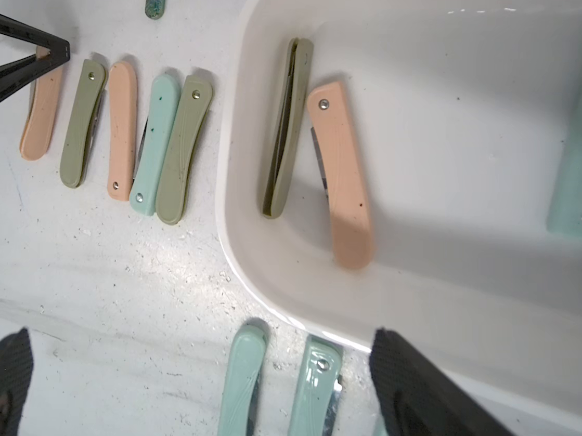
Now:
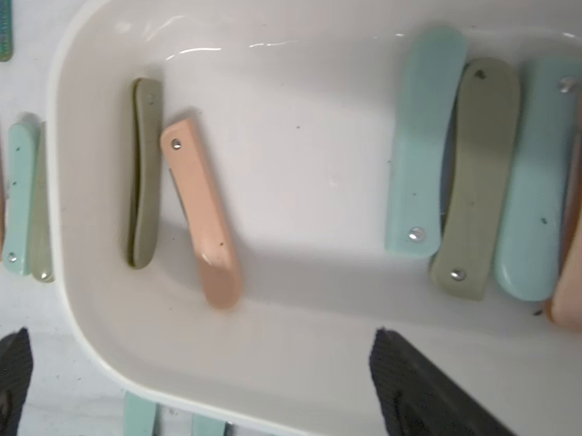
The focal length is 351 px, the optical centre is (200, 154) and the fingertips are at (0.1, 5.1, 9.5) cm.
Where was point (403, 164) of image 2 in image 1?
out of view
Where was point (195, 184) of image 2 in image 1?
[340, 144]
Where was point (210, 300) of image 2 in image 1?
[338, 259]
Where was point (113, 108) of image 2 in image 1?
[271, 64]
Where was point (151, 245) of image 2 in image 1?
[283, 199]
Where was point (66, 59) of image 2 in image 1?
[257, 5]
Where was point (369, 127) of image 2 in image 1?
[541, 105]
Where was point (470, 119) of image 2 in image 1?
out of view
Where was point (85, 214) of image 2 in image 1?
[241, 155]
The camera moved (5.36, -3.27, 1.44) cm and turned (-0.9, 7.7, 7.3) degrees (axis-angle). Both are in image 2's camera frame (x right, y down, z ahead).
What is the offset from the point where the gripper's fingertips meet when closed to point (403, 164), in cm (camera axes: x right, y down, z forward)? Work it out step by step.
Same point in image 1: out of view, so can't triangulate
Estimated depth ≈ 17.0 cm
Right of the camera = (x - centre x) × depth / focal length = (403 - 200) × 17.0 / 351 = 9.8 cm
Down from the camera = (y - centre y) × depth / focal length = (164 - 154) × 17.0 / 351 = 0.5 cm
From the fingertips = (right, down, depth) - fingertips = (9.8, 0.5, 17.0) - (0.1, 5.1, 9.5) = (9.7, -4.6, 7.5) cm
If I closed now, would that point be between the fingertips? no
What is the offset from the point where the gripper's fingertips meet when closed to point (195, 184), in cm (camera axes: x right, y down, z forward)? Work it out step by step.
Same point in image 1: (340, 144)
Lens distortion: small
Without the rotation = (340, 144) rotated by (0.9, -7.7, -7.3) degrees = (285, 125)
Shift in x = 285 - 195 = 90 px
Pixels from centre = 285 - 200 = 85 px
Depth = (focal length × move right - pixels from centre × move ahead) / shift = (351 × 5.36 - 85 × 1.44) / 90 = (1881.36 - 122.4) / 90 = 1758.96 / 90 = 19.5 cm
Right of the camera = (x - centre x) × depth / focal length = (195 - 200) × 19.5 / 351 = -0.3 cm
Down from the camera = (y - centre y) × depth / focal length = (184 - 154) × 19.5 / 351 = 1.7 cm
From the fingertips = (right, down, depth) - fingertips = (-0.3, 1.7, 19.5) - (0.1, 5.1, 9.5) = (-0.4, -3.4, 10.0) cm
If I closed now, would that point be between the fingertips? no
